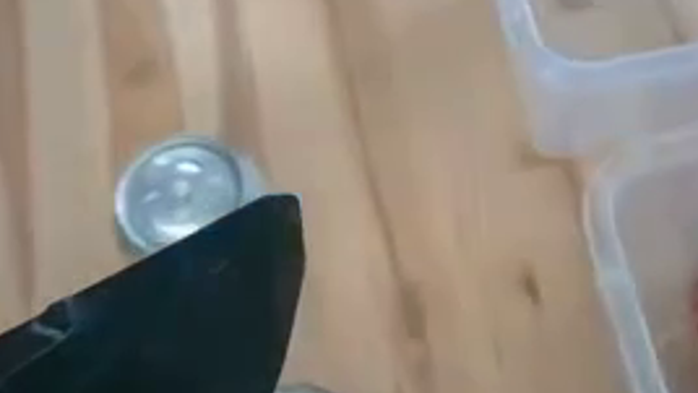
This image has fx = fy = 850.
Query: From where this photo was taken, how far away is the point at 69,87?
Result: around 54.6 centimeters
Query: I want the one farther from the camera, the point at 683,347 or the point at 464,9.
Result: the point at 464,9
Query: Can you estimate how far the point at 527,175 is from the point at 69,87?
Result: around 27.9 centimeters
Query: Calculate the distance from the point at 418,212 to the point at 683,347.
Result: around 16.8 centimeters
